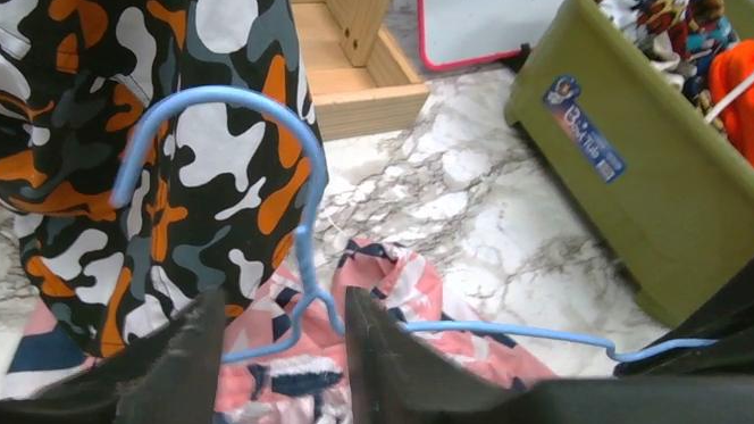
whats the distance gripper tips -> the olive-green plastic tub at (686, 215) approx. 43.3 centimeters
